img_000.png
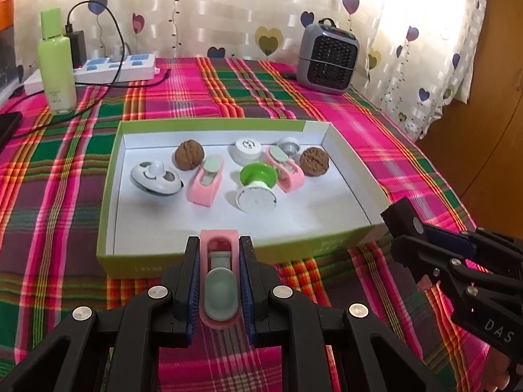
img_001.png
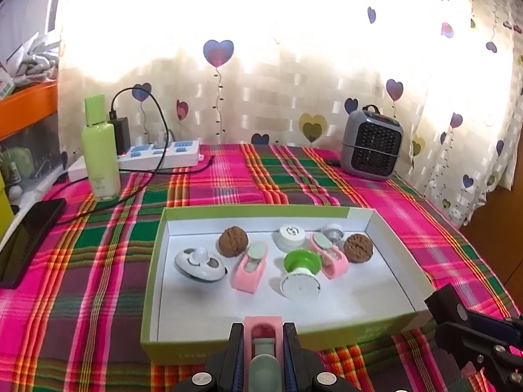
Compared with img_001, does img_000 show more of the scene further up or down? down
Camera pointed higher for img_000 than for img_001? no
